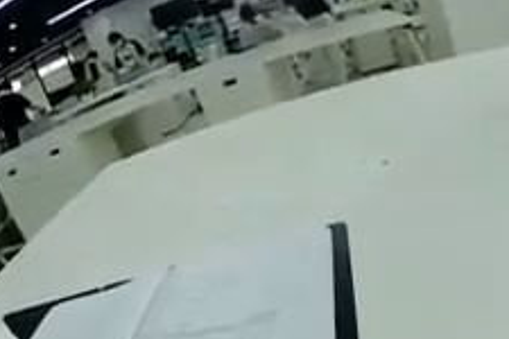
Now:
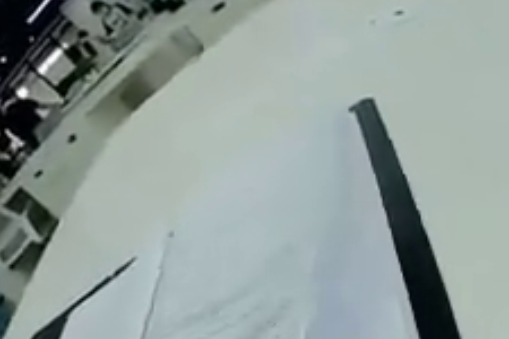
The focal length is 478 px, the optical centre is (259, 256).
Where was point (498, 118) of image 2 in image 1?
[425, 261]
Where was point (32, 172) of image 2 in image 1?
[6, 168]
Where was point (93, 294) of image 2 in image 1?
[80, 298]
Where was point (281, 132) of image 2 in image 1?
[270, 224]
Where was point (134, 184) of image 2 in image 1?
[128, 220]
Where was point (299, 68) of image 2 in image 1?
[295, 178]
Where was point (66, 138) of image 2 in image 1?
[49, 150]
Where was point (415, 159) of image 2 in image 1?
[362, 272]
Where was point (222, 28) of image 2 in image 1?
[228, 110]
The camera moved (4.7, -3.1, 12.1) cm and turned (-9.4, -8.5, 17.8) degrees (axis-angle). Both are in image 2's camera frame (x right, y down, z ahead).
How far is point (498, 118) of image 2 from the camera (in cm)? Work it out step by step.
In image 1: (425, 261)
Lens distortion: too large to triangulate
Estimated depth ≈ 23.2 cm
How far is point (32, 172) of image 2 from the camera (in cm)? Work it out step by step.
In image 1: (6, 168)
Lens distortion: too large to triangulate
Estimated depth ≈ 277.9 cm
